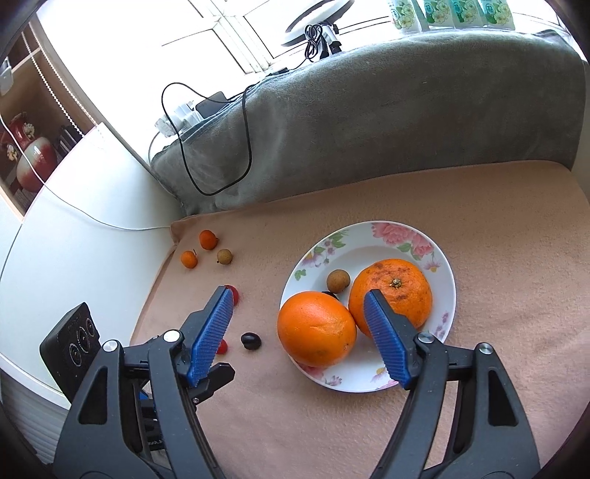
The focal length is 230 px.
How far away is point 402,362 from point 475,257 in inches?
7.66

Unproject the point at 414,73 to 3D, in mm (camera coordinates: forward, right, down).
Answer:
(169, 123, -166)

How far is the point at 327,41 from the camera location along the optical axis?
217mm

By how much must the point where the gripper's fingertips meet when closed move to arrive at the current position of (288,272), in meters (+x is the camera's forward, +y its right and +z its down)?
(0.178, -0.011, 0.018)

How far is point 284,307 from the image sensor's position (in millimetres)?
191

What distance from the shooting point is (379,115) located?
0.22m

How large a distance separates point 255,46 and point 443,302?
1.15 metres

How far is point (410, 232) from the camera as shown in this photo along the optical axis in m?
0.21

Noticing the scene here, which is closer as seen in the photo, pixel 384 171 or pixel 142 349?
pixel 142 349

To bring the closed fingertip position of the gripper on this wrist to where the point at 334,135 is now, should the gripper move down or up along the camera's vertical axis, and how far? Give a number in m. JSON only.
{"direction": "up", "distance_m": 0.156}

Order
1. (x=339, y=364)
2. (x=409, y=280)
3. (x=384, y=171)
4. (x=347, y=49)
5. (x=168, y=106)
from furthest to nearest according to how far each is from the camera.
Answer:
(x=168, y=106) > (x=384, y=171) > (x=347, y=49) > (x=339, y=364) > (x=409, y=280)

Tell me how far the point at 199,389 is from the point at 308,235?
0.814 feet

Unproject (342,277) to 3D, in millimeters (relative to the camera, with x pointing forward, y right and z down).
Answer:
(236, 48, 48)

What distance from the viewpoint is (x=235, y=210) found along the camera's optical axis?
0.46 meters

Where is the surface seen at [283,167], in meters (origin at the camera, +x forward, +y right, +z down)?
(0.315, -0.019, -0.093)

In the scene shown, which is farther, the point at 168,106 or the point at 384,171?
the point at 168,106

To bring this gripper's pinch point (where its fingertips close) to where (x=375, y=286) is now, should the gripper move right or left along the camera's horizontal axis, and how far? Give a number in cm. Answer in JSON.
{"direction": "right", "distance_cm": 6.2}

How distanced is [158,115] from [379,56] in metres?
0.58

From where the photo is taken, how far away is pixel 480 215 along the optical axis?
20.1 centimetres

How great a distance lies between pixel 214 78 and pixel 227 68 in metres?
0.12

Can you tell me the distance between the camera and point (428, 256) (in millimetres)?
194

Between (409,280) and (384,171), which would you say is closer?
(409,280)

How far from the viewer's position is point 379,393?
15.7 centimetres

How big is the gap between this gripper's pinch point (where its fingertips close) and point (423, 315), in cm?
11.1

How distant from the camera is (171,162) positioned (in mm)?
420

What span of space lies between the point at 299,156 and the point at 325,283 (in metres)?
0.17

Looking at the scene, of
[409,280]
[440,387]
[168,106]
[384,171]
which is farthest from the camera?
[168,106]
